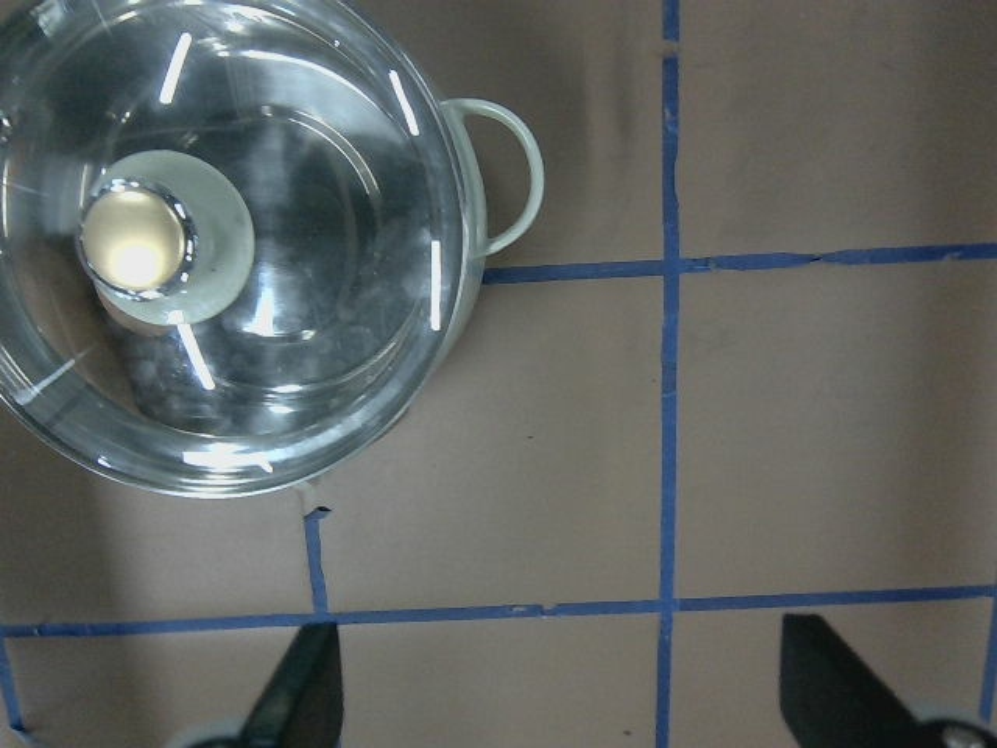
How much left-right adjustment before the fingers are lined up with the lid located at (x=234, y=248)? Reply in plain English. Relative to the jaws, the side-to-side position of the lid located at (x=234, y=248) is 118 mm left.
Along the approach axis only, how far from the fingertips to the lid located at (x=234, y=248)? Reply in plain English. Looking down the gripper's axis, the fingertips are behind the lid located at (x=234, y=248) by 136 mm.
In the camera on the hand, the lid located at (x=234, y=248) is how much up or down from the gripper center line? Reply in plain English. Seen from the wrist camera, the lid located at (x=234, y=248) sits off the gripper axis vertically, at 93 mm up.
